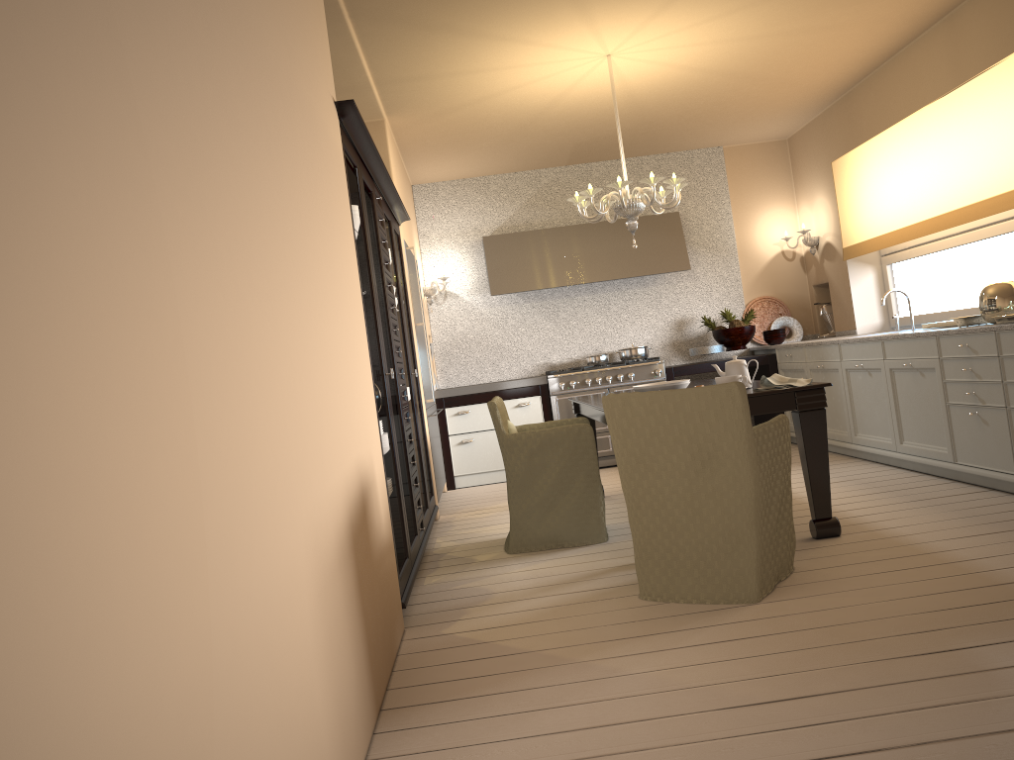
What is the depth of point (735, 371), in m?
4.003
